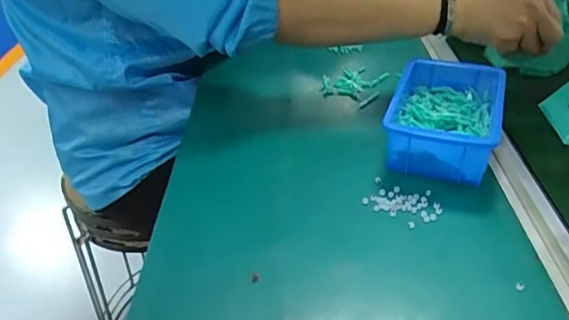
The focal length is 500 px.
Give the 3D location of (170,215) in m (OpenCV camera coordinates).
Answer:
(-0.095, 0.047, 0.417)

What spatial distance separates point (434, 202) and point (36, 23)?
1.676 feet

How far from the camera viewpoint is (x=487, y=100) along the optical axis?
0.508 meters

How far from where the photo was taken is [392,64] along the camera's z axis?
612mm

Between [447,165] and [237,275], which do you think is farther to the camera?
[447,165]

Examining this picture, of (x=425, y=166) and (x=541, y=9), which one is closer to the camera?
(x=425, y=166)

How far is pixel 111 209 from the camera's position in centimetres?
76.9

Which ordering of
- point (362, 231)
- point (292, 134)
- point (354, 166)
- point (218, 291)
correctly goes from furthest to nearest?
point (292, 134) > point (354, 166) > point (362, 231) > point (218, 291)

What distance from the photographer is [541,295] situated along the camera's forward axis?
0.346 meters

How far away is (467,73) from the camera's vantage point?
529 millimetres

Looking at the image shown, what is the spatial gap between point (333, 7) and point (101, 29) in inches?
11.74

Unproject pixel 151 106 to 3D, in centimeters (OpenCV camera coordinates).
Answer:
(-17.7, -7.1, 66.2)

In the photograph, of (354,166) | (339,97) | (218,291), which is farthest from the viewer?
(339,97)

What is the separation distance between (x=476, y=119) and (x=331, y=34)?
0.685 ft

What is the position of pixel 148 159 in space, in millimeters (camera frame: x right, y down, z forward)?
(-190, -1, 698)

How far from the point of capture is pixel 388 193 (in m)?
0.434

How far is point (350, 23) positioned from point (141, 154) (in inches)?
13.20

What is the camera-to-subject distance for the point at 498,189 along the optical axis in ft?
1.422

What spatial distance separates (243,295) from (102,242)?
54.3 centimetres

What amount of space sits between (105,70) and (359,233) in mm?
371

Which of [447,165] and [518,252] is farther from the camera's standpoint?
[447,165]

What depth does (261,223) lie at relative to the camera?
423 millimetres

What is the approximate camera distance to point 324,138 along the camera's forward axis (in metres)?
0.505
